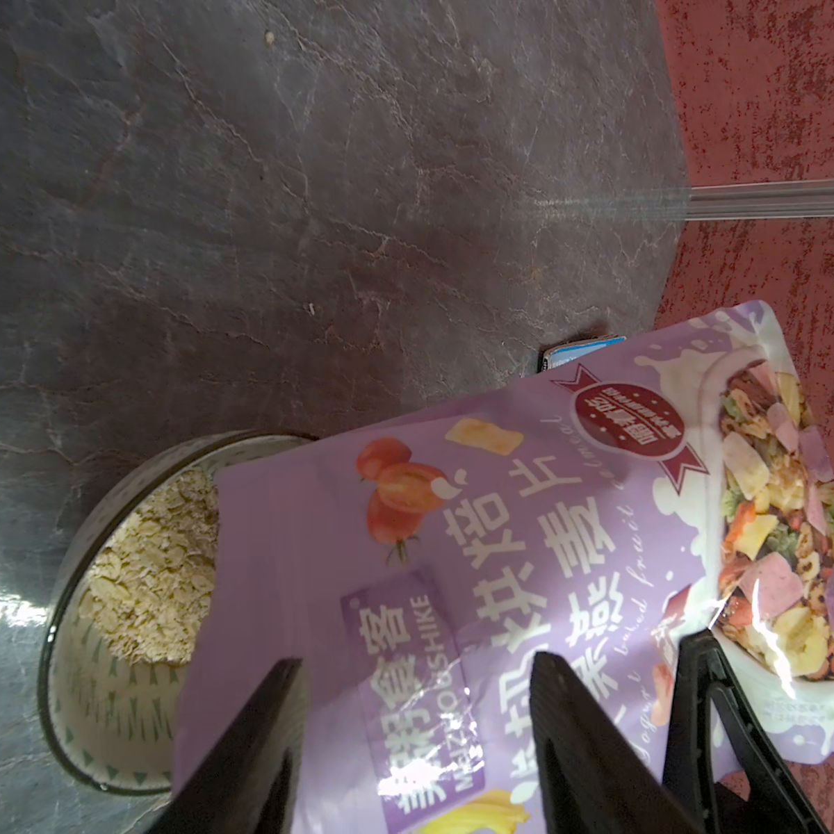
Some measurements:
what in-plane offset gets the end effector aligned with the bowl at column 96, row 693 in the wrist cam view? Left by 101 millimeters / down by 51 millimeters
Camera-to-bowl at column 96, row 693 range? ~147 millimeters
